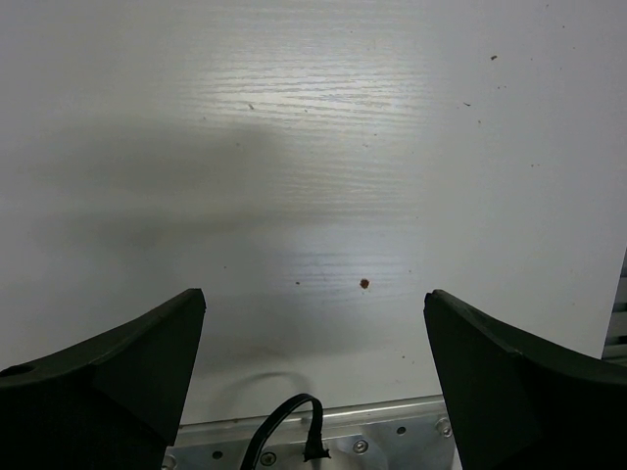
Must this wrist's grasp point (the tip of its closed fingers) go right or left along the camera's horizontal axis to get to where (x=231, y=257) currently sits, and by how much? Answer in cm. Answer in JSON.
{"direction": "left", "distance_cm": 4.6}

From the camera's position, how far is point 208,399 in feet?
0.765

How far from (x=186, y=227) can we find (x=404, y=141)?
127 millimetres

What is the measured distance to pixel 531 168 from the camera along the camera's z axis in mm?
231

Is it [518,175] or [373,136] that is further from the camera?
[518,175]

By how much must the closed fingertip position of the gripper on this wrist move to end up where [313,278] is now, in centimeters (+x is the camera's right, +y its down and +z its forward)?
(-0.2, 0.1, 7.6)

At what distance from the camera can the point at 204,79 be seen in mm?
187

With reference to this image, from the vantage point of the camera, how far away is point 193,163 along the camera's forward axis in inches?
7.72

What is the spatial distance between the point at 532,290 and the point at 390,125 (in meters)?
0.148

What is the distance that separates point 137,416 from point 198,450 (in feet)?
0.546

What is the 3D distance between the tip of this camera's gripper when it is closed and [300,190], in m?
0.078

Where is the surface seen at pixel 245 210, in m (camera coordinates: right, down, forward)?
(-0.040, -0.016, 0.207)

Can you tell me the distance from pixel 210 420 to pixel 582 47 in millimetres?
311

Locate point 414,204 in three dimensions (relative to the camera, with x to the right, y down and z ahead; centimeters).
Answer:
(5.5, -2.1, 22.4)

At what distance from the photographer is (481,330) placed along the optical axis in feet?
0.329

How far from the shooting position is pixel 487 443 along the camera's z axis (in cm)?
9.6

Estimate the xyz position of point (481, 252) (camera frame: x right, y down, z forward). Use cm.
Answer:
(10.0, 0.8, 24.0)

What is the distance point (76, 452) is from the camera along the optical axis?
69 mm

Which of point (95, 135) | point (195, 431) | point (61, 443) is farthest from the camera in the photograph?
point (195, 431)

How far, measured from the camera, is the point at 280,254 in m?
0.217

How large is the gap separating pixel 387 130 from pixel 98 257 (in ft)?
0.549

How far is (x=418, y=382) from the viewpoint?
0.258 meters

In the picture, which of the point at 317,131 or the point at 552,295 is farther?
the point at 552,295

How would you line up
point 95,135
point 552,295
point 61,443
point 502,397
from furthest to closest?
point 552,295, point 95,135, point 502,397, point 61,443

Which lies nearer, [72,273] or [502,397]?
[502,397]

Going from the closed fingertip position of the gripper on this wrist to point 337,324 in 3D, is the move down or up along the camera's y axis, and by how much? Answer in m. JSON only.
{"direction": "down", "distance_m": 0.030}
